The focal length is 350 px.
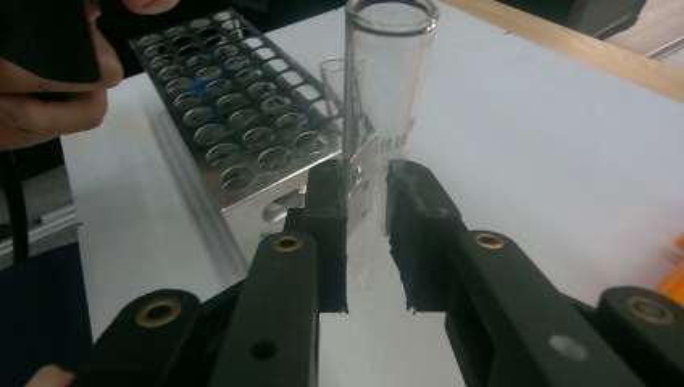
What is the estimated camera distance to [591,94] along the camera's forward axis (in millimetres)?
337

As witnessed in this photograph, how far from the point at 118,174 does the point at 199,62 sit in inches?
4.94

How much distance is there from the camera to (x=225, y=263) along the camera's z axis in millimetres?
243

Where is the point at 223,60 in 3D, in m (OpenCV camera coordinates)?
(-0.093, -0.105, 0.276)

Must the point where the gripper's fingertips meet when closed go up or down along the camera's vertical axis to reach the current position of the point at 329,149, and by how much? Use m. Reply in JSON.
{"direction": "up", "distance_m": 0.032}

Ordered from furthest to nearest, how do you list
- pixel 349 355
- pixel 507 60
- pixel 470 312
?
pixel 507 60
pixel 349 355
pixel 470 312

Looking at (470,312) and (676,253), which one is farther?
(676,253)

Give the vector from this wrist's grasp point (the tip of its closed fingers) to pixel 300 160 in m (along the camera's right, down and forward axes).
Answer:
(-0.032, -0.025, 0.086)

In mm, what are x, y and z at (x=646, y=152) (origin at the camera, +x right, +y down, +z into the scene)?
(247, -33, 282)

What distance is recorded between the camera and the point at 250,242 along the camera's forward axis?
207 mm

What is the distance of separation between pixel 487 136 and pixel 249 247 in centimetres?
22.5

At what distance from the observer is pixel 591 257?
226 millimetres

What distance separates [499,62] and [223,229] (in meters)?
0.337

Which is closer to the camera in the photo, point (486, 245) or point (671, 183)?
point (486, 245)

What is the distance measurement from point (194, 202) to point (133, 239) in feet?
0.168

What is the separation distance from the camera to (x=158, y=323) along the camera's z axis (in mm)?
56

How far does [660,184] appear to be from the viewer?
26.1 cm

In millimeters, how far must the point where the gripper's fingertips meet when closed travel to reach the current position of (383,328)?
120

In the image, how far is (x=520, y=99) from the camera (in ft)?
1.115

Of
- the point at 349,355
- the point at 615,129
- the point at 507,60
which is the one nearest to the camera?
the point at 349,355

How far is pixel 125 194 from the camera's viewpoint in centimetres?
29.4

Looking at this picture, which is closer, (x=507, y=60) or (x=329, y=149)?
(x=329, y=149)

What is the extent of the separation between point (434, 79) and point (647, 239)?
230 millimetres

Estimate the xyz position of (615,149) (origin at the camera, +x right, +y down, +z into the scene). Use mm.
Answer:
(226, -36, 287)

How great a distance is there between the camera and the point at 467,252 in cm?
7.1

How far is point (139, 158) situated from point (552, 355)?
35.3 cm

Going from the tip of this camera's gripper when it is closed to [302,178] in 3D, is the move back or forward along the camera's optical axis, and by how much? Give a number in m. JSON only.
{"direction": "forward", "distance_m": 0.085}
